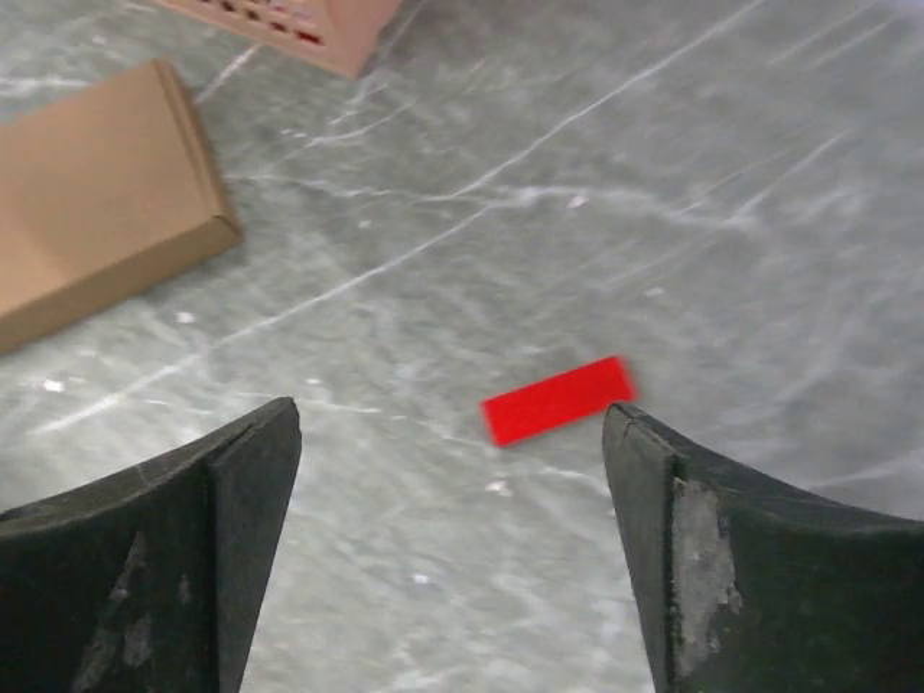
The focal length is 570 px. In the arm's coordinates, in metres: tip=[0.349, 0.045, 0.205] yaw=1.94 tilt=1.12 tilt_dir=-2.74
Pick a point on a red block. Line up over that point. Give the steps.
Red block: pixel (517, 415)
Going straight down, the gripper lands at: (484, 448)
Error right in the image ≈ 0.020 m
Error up in the image ≈ 0.019 m
Image right, in the arm's axes = (cos(yaw), sin(yaw)) = (cos(1.94), sin(1.94)) = (-0.361, 0.933)
Image up, in the arm's axes = (-sin(yaw), cos(yaw)) = (-0.933, -0.361)
Move = error right · image right + error up · image up = 0.020 · (-0.361, 0.933) + 0.019 · (-0.933, -0.361) = (-0.025, 0.012) m
Goal = tip + move = (0.349, 0.045) + (-0.025, 0.012) = (0.324, 0.057) m
Length of the move = √((-0.025)² + 0.012²) = 0.028 m
Lined up already (within 0.02 m)? 0.028 ≥ 0.02, so no
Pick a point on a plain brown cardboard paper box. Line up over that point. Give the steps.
Plain brown cardboard paper box: pixel (113, 202)
Going straight down, the gripper lands at: (484, 448)
Error right in the image ≈ -0.233 m
Error up in the image ≈ 0.149 m
Image right, in the arm's axes = (cos(yaw), sin(yaw)) = (cos(1.94), sin(1.94)) = (-0.361, 0.933)
Image up, in the arm's axes = (-sin(yaw), cos(yaw)) = (-0.933, -0.361)
Move = error right · image right + error up · image up = -0.233 · (-0.361, 0.933) + 0.149 · (-0.933, -0.361) = (-0.055, -0.271) m
Goal = tip + move = (0.349, 0.045) + (-0.055, -0.271) = (0.294, -0.226) m
Length of the move = √((-0.055)² + (-0.271)²) = 0.277 m
Lined up already (within 0.02 m)? 0.277 ≥ 0.02, so no
